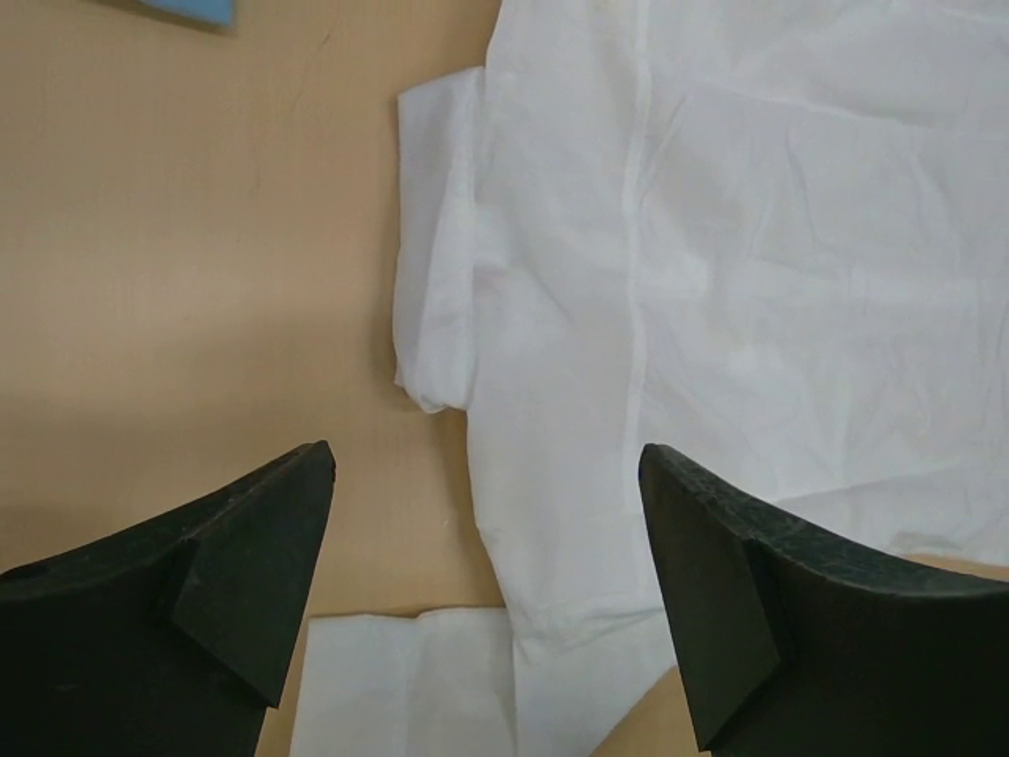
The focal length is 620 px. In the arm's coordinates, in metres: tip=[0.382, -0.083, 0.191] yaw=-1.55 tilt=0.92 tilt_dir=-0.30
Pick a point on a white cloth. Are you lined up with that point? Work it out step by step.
White cloth: pixel (705, 227)
Spot straight below the gripper: (363, 407)
Error right in the picture ≈ 0.207 m
Error up in the picture ≈ 0.105 m
Picture right, in the arm's axes = (cos(yaw), sin(yaw)) = (cos(-1.55), sin(-1.55)) = (0.021, -1.000)
Picture up, in the arm's axes = (-sin(yaw), cos(yaw)) = (1.000, 0.021)
Move = error right × picture right + error up × picture up = 0.207 × (0.021, -1.000) + 0.105 × (1.000, 0.021) = (0.109, -0.205) m
Goal = tip + move = (0.382, -0.083) + (0.109, -0.205) = (0.491, -0.288) m
Length of the move = √(0.109² + (-0.205)²) = 0.232 m
Lined up (within 0.02 m)? 0.232 ≥ 0.02, so no
